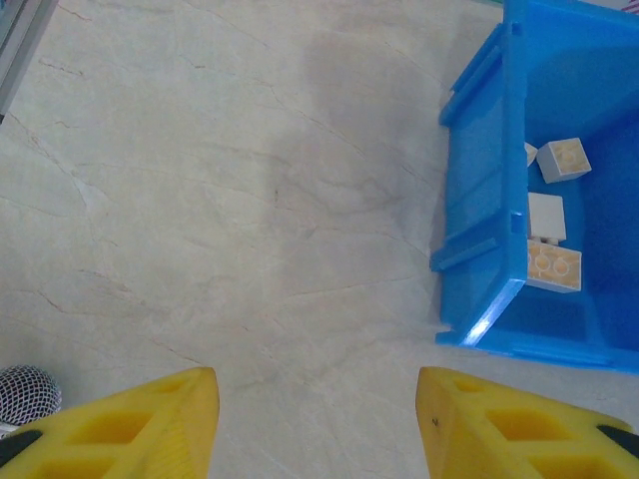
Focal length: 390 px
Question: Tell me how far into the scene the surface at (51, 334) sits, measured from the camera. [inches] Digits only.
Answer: 10.6

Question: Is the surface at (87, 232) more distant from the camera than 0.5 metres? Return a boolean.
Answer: false

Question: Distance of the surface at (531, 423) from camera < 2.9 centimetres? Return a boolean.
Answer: false

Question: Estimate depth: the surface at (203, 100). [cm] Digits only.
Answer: 33.2

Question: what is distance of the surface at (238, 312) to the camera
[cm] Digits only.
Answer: 29.1

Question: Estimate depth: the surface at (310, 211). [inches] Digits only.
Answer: 12.6

